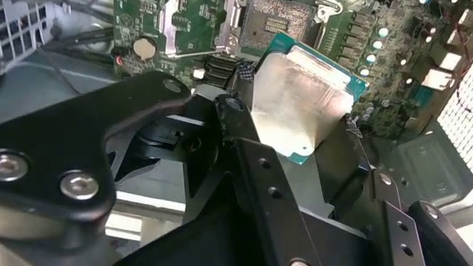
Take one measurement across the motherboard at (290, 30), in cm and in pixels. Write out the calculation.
True span ≈ 30.1 cm
Edge pixels: (115, 30), (452, 30)
Span in the image = 452 - 115 = 337 px
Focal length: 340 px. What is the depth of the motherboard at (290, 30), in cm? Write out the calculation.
Depth = focal length * true span / span in the image = 340 * 30.1 / 337 = 30.4 cm
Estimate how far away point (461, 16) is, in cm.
28.0
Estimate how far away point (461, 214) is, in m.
0.244
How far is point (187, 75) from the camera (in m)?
0.336
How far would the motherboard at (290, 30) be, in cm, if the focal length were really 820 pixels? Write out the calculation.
Depth = focal length * true span / span in the image = 820 * 30.1 / 337 = 73.2 cm
